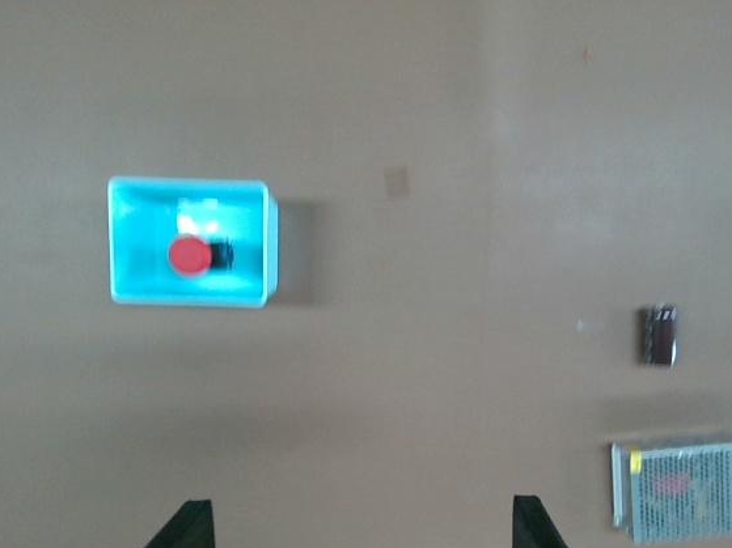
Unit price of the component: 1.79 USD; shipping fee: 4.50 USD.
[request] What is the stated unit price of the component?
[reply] The stated unit price of the component is 1.79 USD.
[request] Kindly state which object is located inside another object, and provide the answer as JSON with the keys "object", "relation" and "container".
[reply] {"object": "red round-topped item with a black base", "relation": "in", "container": "blue bin"}
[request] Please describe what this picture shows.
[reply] The picture shows a brownish-grey surface viewed by a gripper camera, with a bright blue bin holding a red, round-topped object, a small dark cylindrical component, and a perforated metal case at the lower right.
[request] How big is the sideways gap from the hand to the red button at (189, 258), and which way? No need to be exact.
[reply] Left 175 millimeters.
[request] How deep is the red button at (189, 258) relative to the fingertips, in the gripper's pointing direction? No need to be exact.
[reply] Roughly 293 millimeters.
